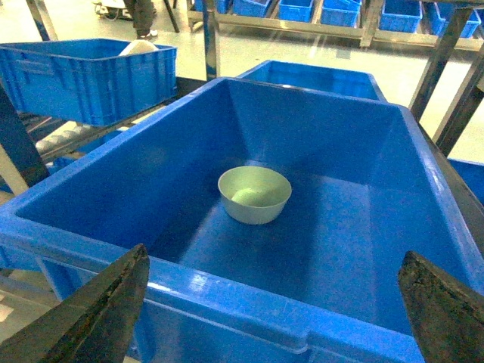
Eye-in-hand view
Q1. Distance-wise, which is closer to the fingertips: the large crate seen at column 196, row 283 or the bowl seen at column 254, row 193?
A1. The large crate is nearest.

